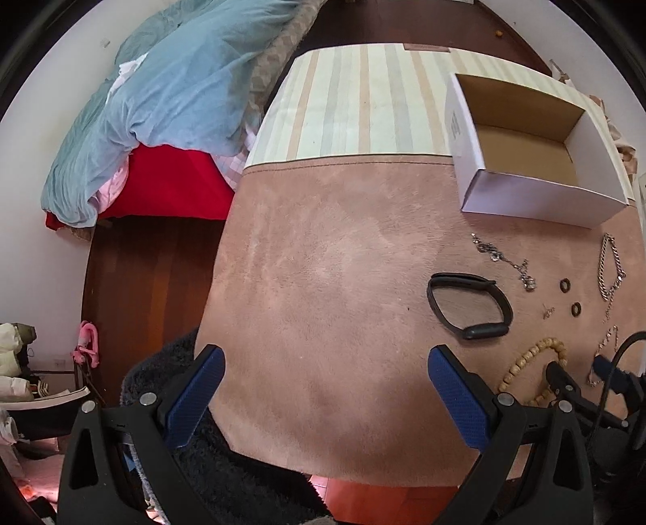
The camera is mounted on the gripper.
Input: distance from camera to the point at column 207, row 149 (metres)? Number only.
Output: 0.307
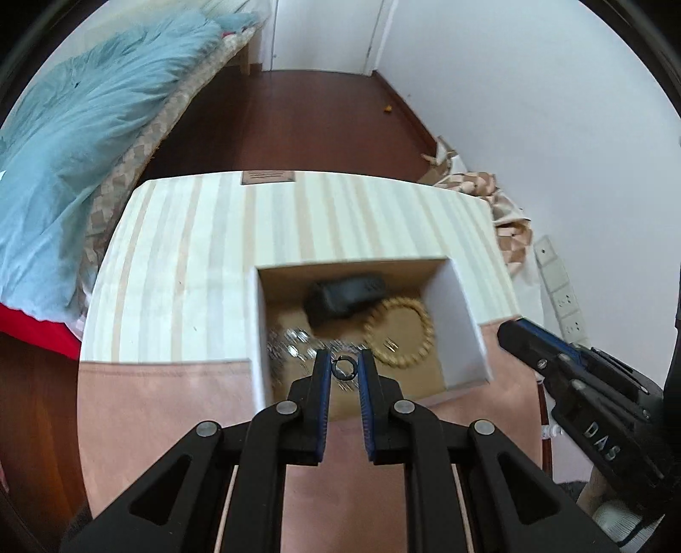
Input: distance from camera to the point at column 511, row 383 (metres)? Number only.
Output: 0.258
